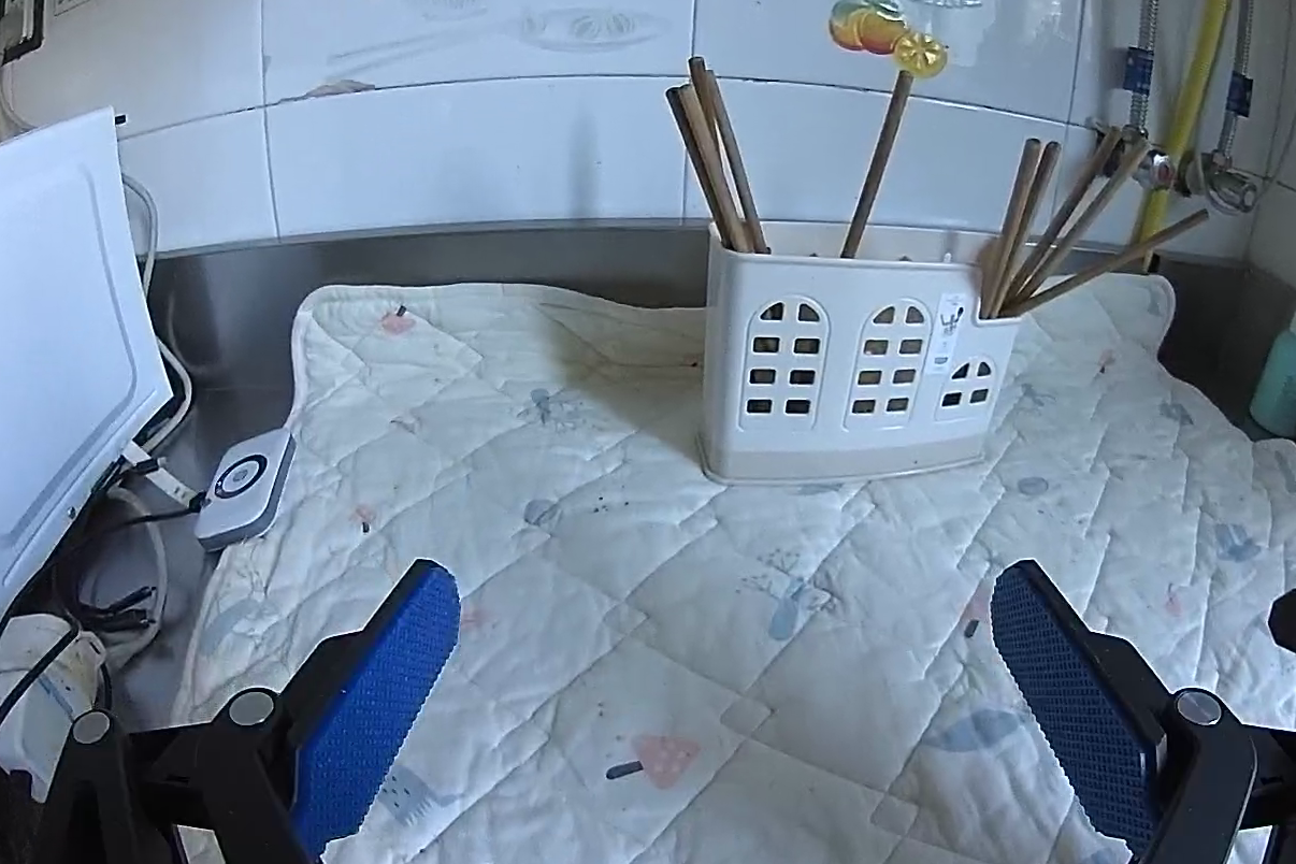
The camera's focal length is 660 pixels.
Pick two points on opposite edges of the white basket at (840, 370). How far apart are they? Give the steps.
True span ≈ 14.8 cm
Opposite edges: (857, 479), (865, 238)
Apparent span = √((865 - 857)² + (479 - 238)²) = 241 px
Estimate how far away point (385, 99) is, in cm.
40.3
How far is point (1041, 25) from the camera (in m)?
0.450
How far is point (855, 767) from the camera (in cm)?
22.9
